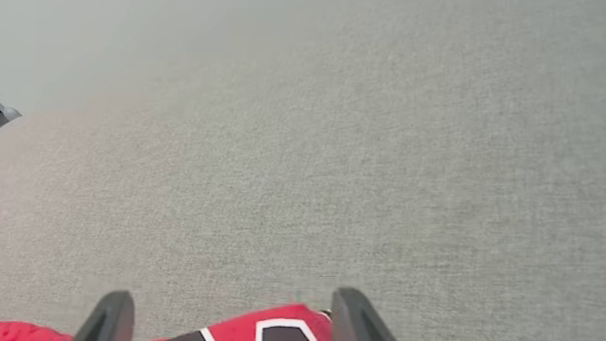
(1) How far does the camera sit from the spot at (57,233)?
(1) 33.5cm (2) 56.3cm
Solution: (1)
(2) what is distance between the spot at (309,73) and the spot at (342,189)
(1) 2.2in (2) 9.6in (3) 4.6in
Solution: (3)
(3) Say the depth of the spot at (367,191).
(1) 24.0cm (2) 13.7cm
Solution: (1)
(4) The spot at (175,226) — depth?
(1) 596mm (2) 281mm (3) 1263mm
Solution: (2)
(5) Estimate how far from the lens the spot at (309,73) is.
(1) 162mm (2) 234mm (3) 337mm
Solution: (3)
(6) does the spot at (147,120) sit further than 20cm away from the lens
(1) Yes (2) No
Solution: (1)
